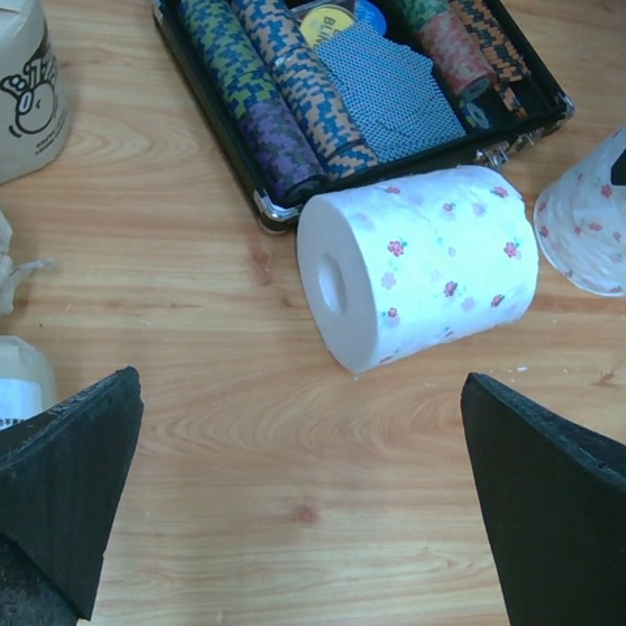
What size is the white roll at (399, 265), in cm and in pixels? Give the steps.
Real size: about 14.6 cm
Edge pixels: (307, 294), (530, 226)
Size in pixels = sqrt((530 - 307)^2 + (294 - 226)^2) = 233 px
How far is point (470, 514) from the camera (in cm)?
37.7
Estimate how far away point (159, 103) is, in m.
0.42
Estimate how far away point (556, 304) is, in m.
0.45
